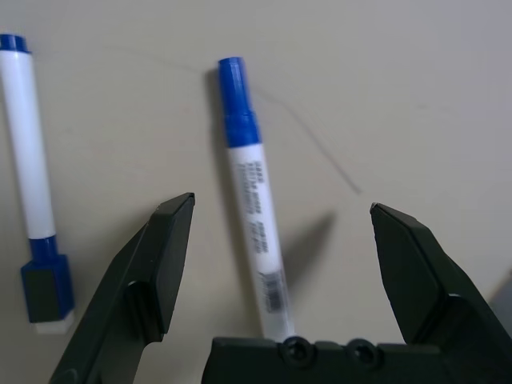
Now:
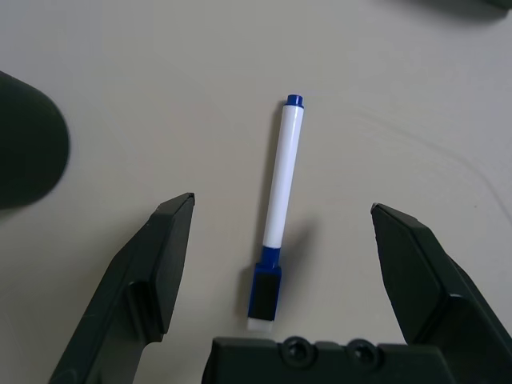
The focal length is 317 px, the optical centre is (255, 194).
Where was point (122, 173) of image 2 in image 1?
out of view
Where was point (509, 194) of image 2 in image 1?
[323, 141]
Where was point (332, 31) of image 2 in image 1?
out of view
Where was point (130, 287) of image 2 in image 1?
on the gripper
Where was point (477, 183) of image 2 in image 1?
[287, 136]
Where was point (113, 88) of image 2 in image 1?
out of view
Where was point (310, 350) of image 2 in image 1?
on the gripper
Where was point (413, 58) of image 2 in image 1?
out of view
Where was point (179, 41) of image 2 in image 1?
out of view
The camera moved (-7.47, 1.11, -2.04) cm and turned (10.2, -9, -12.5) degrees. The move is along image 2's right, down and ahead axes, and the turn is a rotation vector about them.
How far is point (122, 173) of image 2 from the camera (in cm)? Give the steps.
In image 1: out of view, so can't triangulate
Depth ≈ 16.0 cm
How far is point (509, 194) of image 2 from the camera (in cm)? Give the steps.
In image 1: (323, 141)
Lens distortion: small
Corrected for the turn = (323, 141) rotated by (-10.2, 9, 12.5) degrees = (380, 219)
Parallax in x = 380 - 509 = -129 px
Pixels from centre = 380 - 255 = 125 px
Depth = (focal length × move right - pixels from centre × move ahead) / parallax = (317 × (-7.47) - 125 × (-2.04)) / (-129) = (-2367.99 - (-255)) / (-129) = -2112.99 / (-129) = 16.4 cm
